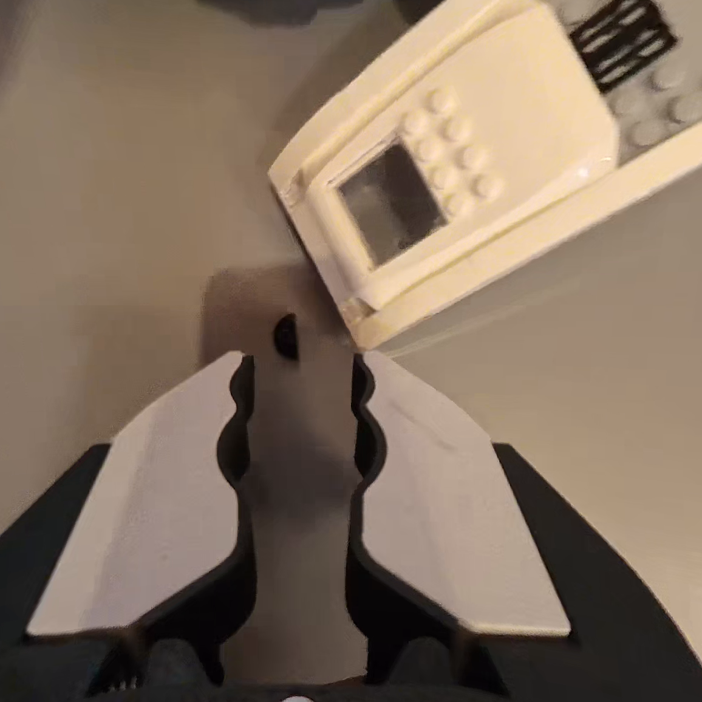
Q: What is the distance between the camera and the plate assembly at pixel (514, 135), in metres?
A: 0.124 m or so.
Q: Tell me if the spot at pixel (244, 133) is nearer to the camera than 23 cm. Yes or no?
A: yes
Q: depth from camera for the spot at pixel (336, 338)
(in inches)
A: Close to 6.5 in.
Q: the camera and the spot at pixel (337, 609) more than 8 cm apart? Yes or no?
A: yes
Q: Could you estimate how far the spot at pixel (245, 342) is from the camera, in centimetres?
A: It's 16.5 cm away.
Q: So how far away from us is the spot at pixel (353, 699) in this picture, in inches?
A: Close to 2.0 in.
